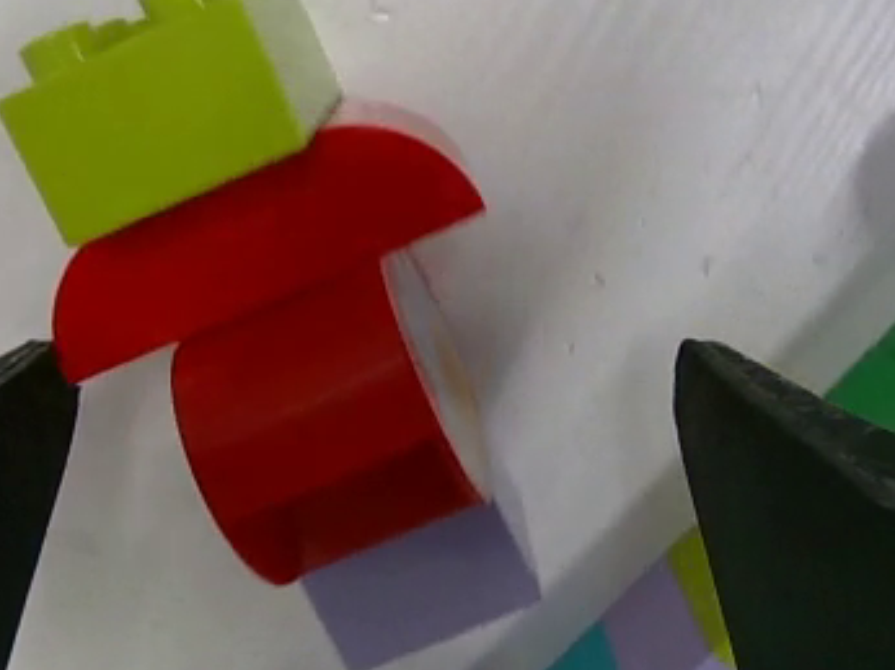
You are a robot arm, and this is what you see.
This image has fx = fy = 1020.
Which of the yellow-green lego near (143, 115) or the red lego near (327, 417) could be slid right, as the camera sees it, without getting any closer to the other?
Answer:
the red lego
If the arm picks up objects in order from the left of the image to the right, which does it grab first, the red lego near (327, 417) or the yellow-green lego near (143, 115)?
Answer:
the yellow-green lego
